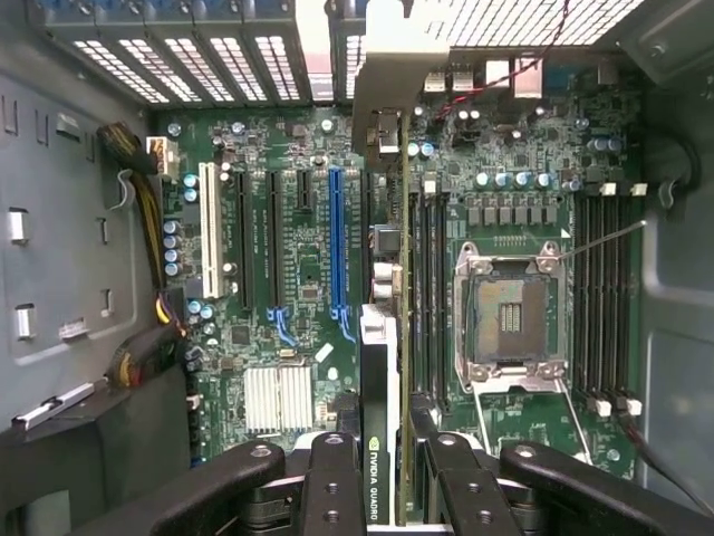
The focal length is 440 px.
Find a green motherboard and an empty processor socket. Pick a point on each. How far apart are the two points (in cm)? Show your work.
Green motherboard: pixel (302, 290), depth: about 29.6 cm
Empty processor socket: pixel (508, 318), depth: about 29.9 cm
Offset across the image: about 14.1 cm
Depth offset = 29.9 - 29.6 = 0.3 cm
Distance = sqrt(offset across the image^2 + depth offset^2) = sqrt(14.1^2 + 0.3^2) = 14.1 cm
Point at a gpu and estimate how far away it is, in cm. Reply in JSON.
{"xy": [379, 429], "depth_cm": 12.9}
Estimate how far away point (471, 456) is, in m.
0.10
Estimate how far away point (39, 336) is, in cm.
18.4
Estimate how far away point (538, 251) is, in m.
0.30
